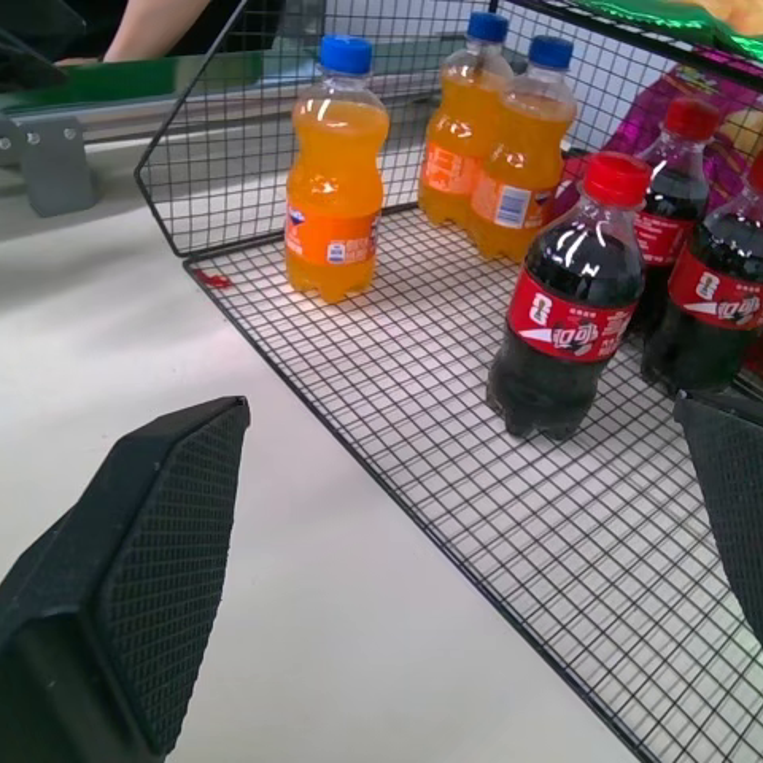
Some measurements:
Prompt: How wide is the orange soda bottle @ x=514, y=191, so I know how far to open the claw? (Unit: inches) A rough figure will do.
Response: 2 inches.

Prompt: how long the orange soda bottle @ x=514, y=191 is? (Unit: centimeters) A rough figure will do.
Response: 15 centimeters.

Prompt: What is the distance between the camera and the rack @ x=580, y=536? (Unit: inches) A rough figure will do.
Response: 12 inches.

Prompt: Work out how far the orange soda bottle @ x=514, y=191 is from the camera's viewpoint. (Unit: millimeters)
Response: 455 millimeters.

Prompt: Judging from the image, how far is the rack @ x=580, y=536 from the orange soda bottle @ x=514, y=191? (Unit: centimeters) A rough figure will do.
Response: 26 centimeters.

